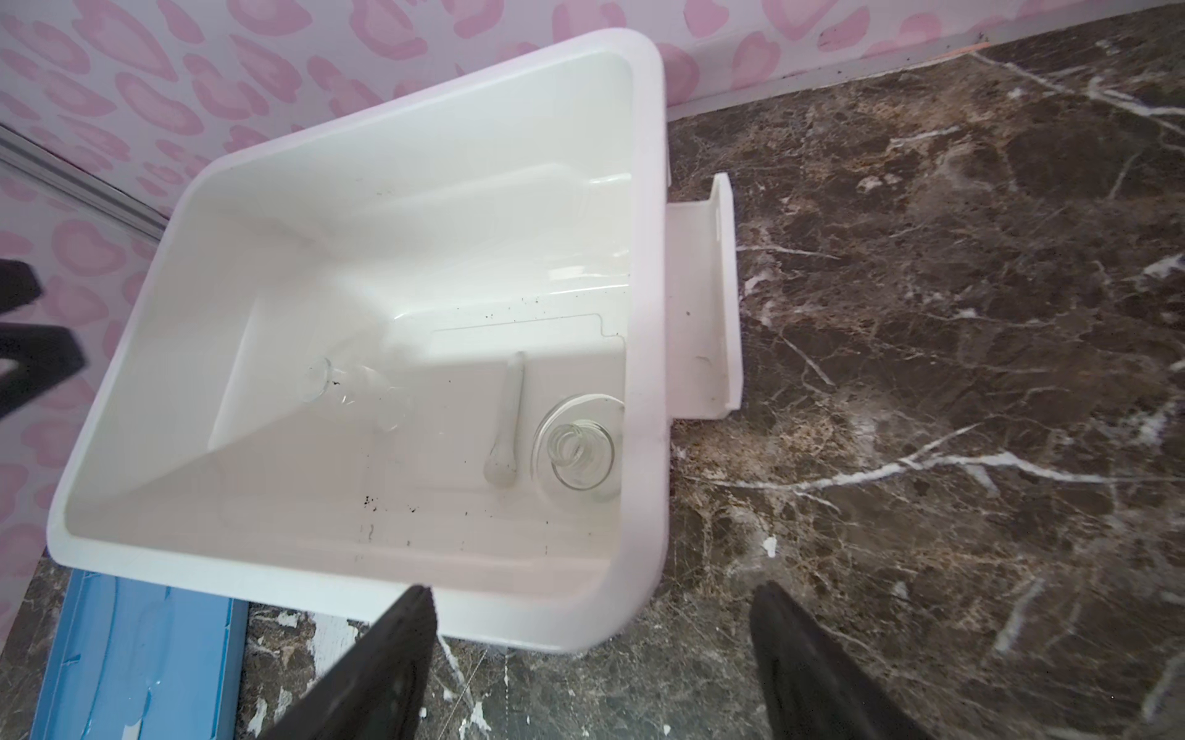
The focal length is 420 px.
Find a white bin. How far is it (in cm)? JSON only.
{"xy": [454, 229], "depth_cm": 29.7}
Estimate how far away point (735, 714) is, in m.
0.239
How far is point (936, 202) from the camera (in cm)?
28.7
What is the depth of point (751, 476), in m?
0.273
